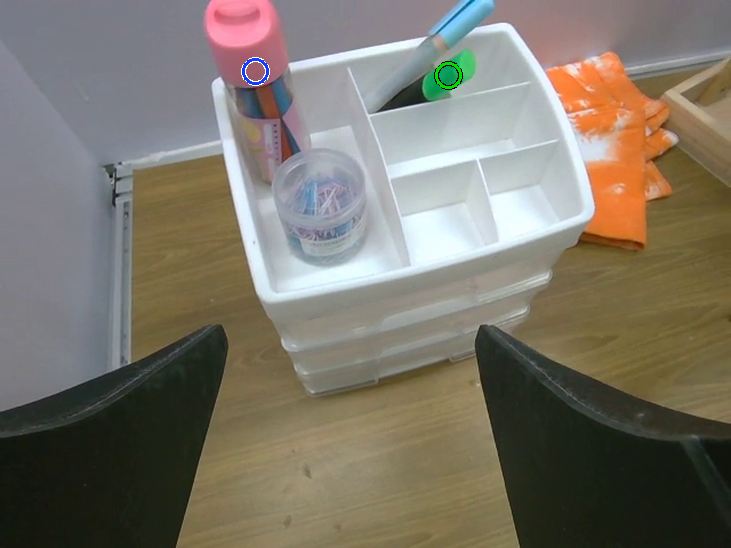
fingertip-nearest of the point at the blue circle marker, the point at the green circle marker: the point at the blue circle marker
